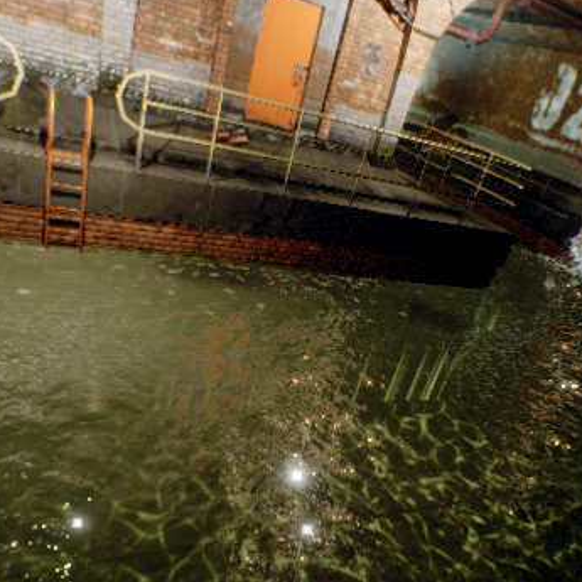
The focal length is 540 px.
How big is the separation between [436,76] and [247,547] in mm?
20050

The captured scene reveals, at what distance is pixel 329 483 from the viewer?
33.5 feet

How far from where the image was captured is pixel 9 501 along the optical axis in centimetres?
817

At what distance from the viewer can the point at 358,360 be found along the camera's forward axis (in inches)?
439

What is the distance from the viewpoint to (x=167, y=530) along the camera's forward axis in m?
8.49

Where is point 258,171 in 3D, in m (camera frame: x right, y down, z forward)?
(-0.50, -2.00, 9.55)

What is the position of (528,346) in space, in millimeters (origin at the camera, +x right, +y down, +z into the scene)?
(7374, 1760, 16043)

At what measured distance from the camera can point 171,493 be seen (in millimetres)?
9068

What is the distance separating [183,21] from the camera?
9.42 m

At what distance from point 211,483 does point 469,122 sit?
744 inches

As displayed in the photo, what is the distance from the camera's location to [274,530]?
897 centimetres

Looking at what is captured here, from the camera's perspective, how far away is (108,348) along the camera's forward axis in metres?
9.03

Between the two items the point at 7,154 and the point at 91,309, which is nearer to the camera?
the point at 7,154

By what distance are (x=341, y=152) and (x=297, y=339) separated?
157 inches

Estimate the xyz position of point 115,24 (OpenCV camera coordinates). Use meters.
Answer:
(-2.64, -4.03, 8.95)

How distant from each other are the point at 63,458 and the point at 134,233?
388 cm

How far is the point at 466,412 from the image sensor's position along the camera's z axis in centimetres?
1390

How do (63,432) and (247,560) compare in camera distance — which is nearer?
(247,560)

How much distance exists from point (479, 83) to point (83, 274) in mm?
19354

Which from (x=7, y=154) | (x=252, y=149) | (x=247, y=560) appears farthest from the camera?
(x=252, y=149)

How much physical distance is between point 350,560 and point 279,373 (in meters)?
3.67

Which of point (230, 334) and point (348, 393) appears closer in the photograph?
point (230, 334)

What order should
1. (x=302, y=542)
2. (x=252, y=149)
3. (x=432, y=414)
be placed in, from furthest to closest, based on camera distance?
1. (x=432, y=414)
2. (x=252, y=149)
3. (x=302, y=542)
